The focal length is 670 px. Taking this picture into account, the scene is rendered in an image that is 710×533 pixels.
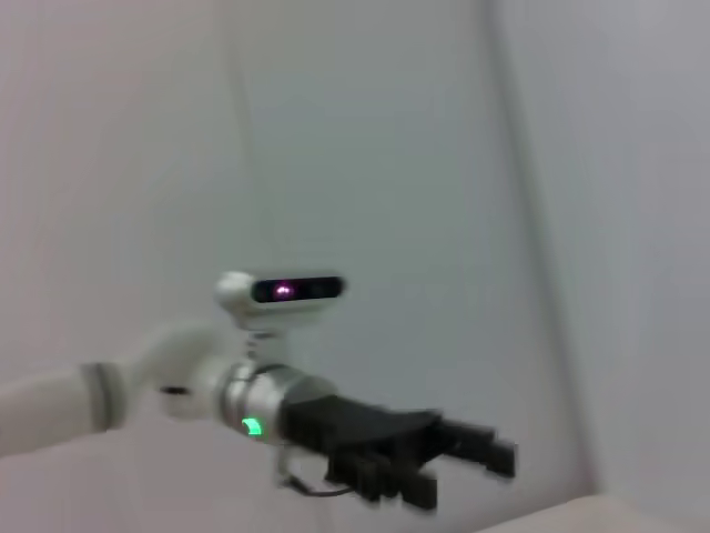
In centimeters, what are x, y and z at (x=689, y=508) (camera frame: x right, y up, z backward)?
(33.4, -24.5, -69.2)

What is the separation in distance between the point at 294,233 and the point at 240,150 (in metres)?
0.114

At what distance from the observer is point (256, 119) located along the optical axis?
78.1cm

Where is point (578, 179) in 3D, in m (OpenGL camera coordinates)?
(0.241, 0.099, -0.755)

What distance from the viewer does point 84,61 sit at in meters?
0.737

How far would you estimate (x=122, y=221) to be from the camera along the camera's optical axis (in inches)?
29.18

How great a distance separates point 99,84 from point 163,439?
391 millimetres

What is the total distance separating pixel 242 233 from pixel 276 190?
0.065 metres

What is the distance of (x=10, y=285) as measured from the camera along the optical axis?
2.347 feet

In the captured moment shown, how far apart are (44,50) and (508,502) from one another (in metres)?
0.733

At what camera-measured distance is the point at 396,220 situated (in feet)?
2.657

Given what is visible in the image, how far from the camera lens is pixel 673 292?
651 millimetres

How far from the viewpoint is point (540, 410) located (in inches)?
32.86

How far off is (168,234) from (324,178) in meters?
0.190

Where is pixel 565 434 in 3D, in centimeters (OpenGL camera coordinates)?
(25.1, -20.7, -83.9)

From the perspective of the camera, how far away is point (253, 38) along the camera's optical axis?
0.783m

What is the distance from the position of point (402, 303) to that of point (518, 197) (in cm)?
20.4

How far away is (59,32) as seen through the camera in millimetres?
731
